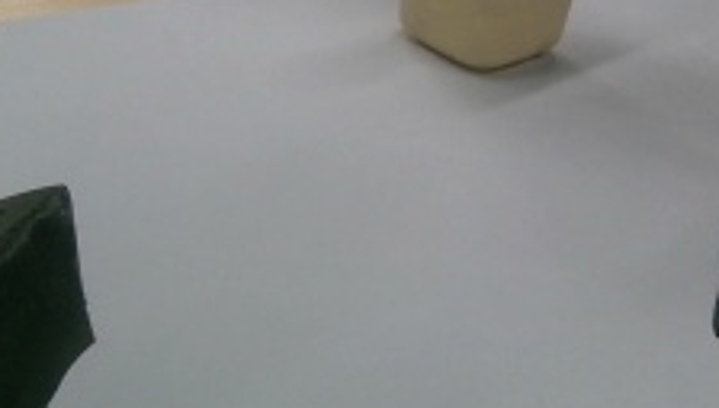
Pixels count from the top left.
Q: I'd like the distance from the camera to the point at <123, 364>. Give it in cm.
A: 21.3 cm
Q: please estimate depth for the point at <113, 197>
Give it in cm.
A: 27.6 cm
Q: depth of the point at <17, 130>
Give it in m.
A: 0.308 m
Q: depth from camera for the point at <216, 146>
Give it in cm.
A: 31.3 cm
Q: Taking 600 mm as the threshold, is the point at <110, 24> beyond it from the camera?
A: no
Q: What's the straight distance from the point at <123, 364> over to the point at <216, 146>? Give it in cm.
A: 12.6 cm
